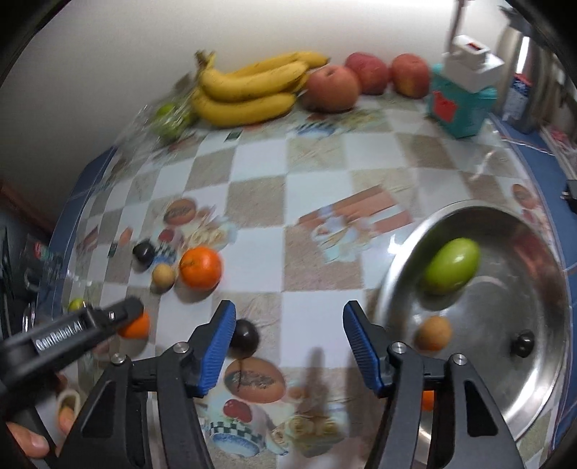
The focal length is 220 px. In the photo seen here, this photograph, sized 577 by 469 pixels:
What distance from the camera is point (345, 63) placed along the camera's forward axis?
9.77 inches

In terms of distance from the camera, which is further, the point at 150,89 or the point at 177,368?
the point at 150,89

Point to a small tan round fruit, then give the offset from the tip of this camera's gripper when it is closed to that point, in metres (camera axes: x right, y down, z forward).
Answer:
(432, 333), offset (0.101, 0.024, -0.007)

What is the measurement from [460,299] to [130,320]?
27.5 centimetres

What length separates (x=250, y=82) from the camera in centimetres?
23.5

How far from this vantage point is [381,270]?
0.169 meters

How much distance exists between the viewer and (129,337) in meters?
0.144

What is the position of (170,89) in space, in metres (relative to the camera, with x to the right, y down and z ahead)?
(-0.250, -0.339, 0.333)

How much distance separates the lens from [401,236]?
0.175 metres

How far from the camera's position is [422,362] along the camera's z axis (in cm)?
6.2

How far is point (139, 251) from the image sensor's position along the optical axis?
0.208 m

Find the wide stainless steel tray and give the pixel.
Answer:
(533, 397)

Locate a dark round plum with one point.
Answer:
[245, 337]

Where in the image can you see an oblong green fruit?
(452, 267)

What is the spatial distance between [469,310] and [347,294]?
11.4 centimetres

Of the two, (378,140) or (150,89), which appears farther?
(150,89)

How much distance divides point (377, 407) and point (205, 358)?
0.455 ft

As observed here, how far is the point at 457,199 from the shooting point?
0.568ft

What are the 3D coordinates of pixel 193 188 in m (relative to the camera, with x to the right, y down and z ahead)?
(-0.118, -0.074, 0.253)

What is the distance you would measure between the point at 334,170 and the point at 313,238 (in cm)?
8.1

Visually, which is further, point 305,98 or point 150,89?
point 150,89
